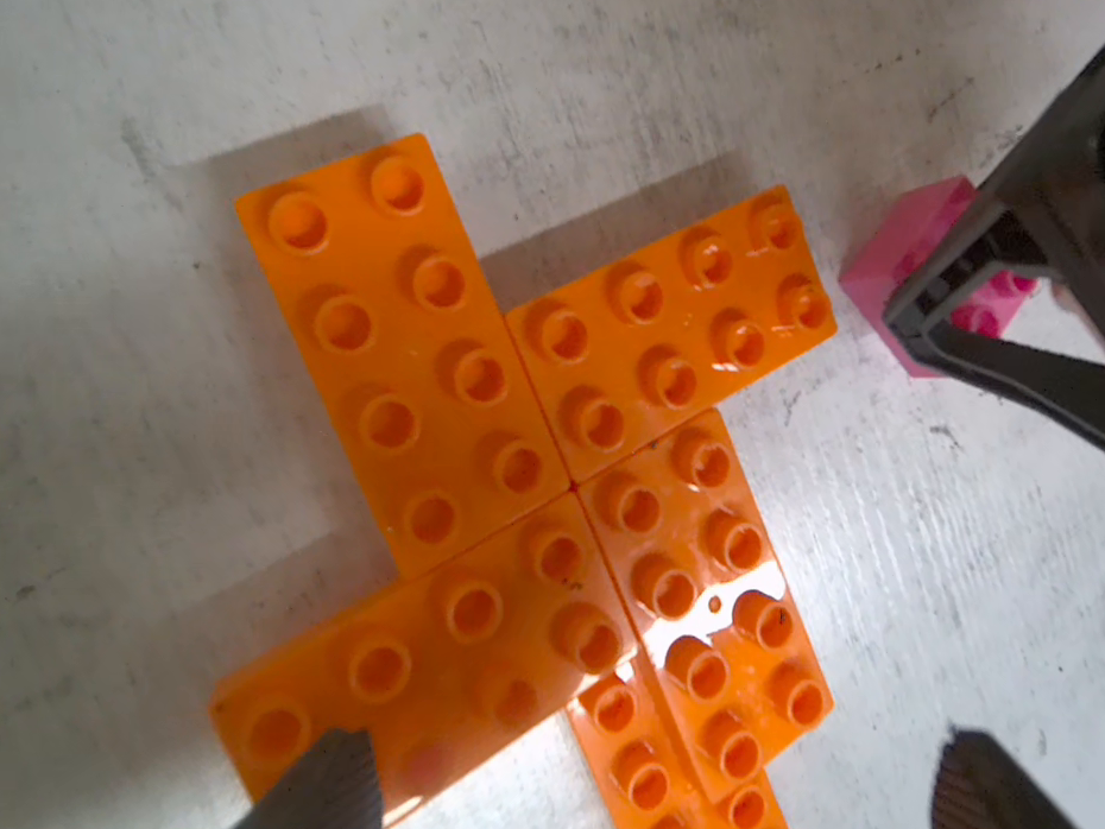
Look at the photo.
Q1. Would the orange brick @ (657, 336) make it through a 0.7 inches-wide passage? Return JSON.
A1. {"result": false}

